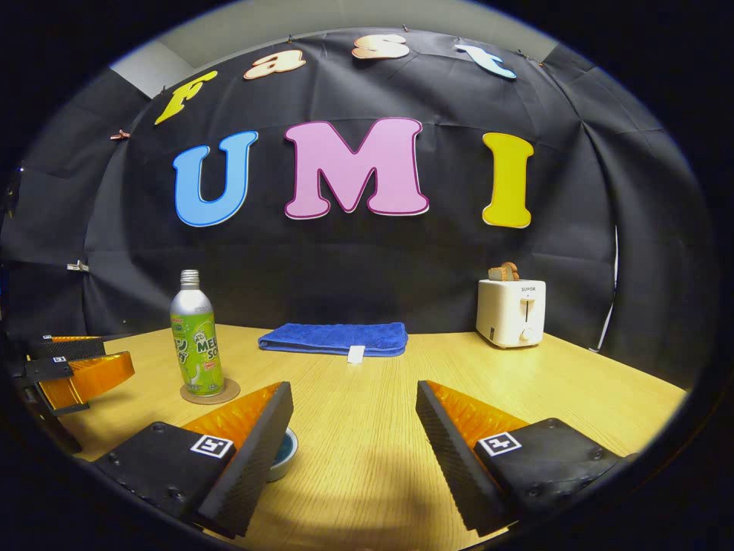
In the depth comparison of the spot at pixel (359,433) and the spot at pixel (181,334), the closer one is the spot at pixel (359,433).
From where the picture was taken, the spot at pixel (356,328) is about 64.8 cm away.
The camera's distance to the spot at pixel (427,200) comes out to 59.1 cm.
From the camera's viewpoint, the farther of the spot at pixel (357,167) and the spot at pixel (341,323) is the spot at pixel (341,323).
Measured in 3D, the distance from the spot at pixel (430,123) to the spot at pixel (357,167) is 25.8 cm.
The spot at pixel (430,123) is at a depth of 53.8 cm.
